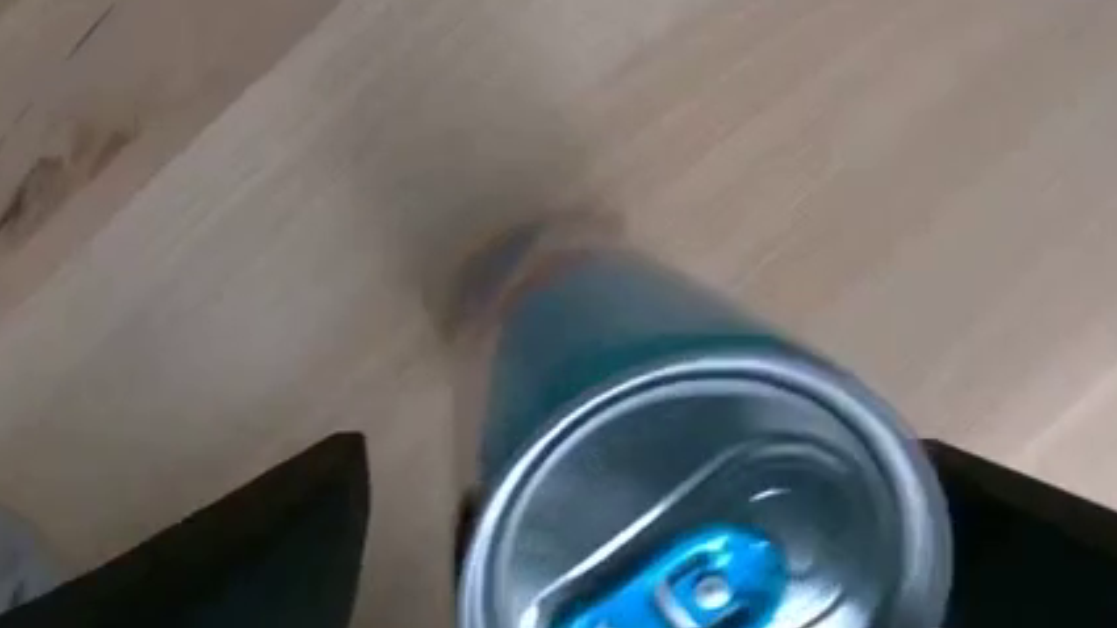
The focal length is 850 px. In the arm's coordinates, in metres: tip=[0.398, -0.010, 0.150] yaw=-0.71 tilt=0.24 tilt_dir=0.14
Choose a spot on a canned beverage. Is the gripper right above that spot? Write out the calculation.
Canned beverage: pixel (708, 568)
Where the gripper would land: (658, 466)
Error right in the picture: about 0.000 m
Error up in the picture: about -0.004 m
Picture right, in the arm's axes = (cos(yaw), sin(yaw)) = (cos(-0.71), sin(-0.71)) = (0.758, -0.652)
Picture up, in the arm's axes = (-sin(yaw), cos(yaw)) = (0.652, 0.758)
Move = error right * picture right + error up * picture up = 0.000 * (0.758, -0.652) + (-0.004) * (0.652, 0.758) = (-0.003, -0.003) m
Goal = tip + move = (0.398, -0.010) + (-0.003, -0.003) = (0.395, -0.013) m
Length of the move = sqrt((-0.003)^2 + (-0.003)^2) = 0.004 m
Lined up (within 0.02 m)? 0.004 < 0.02, so yes
